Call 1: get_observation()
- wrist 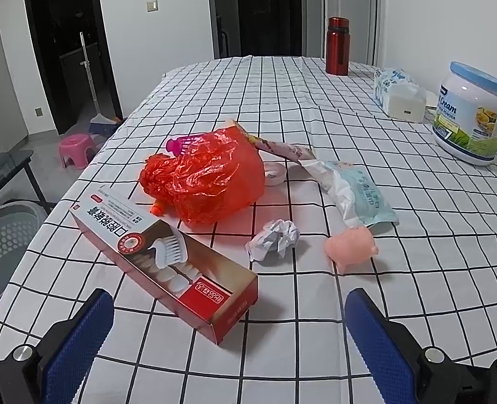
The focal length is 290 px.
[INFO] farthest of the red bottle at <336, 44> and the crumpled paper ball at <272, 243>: the red bottle
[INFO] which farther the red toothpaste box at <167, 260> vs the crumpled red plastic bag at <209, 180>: the crumpled red plastic bag
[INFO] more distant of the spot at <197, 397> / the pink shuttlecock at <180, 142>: the pink shuttlecock at <180, 142>
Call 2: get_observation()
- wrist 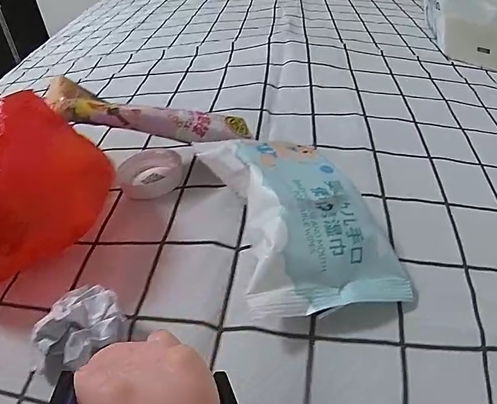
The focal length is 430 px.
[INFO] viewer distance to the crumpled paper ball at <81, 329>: 15 centimetres
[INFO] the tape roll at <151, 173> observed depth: 26 centimetres
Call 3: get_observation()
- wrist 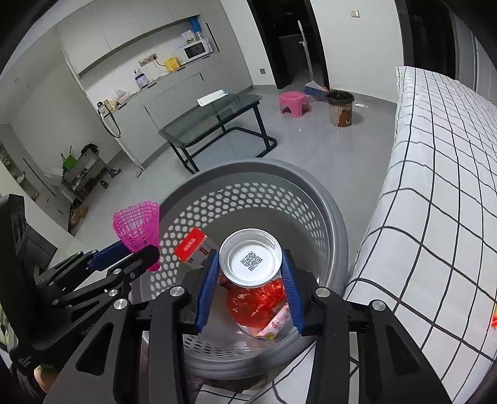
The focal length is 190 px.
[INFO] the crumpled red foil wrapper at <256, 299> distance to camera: 31 centimetres
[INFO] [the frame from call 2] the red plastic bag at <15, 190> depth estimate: 16 centimetres
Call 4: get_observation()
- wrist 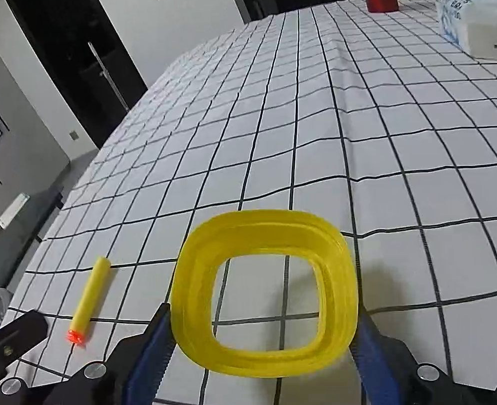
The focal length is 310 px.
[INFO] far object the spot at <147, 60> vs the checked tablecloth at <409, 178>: the spot at <147, 60>
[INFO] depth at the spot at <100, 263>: 21 centimetres
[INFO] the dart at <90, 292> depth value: 20 centimetres
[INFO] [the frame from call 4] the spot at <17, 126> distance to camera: 225 centimetres
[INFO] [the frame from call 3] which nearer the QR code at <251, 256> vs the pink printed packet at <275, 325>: the QR code
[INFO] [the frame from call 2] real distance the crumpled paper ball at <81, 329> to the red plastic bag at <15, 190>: 7 centimetres
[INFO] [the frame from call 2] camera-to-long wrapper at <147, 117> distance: 23 centimetres
